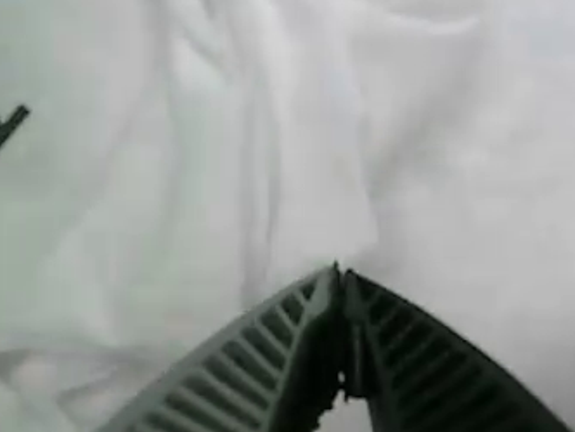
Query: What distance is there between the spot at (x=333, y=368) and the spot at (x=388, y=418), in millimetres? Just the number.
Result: 24
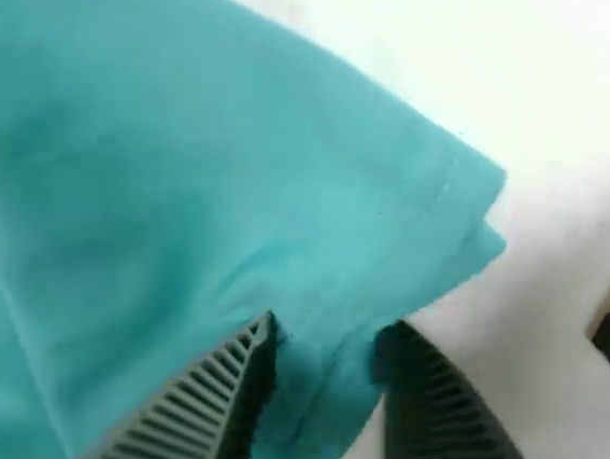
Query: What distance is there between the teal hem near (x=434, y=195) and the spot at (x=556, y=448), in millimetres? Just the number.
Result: 96
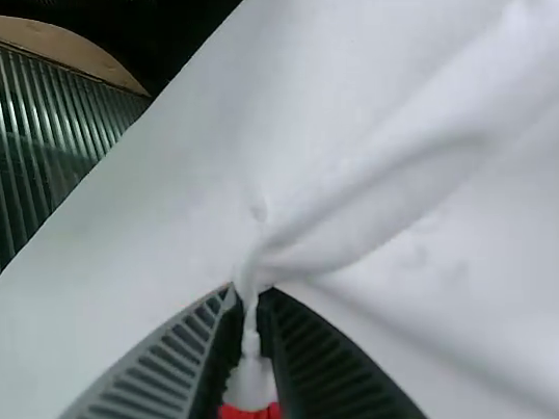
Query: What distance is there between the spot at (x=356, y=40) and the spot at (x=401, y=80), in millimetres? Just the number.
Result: 43
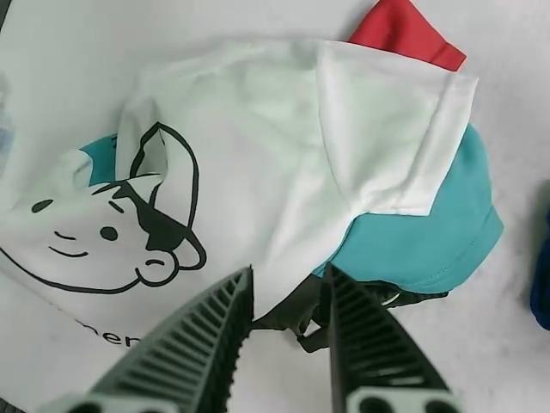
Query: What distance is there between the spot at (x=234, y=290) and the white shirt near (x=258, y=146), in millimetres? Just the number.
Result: 108
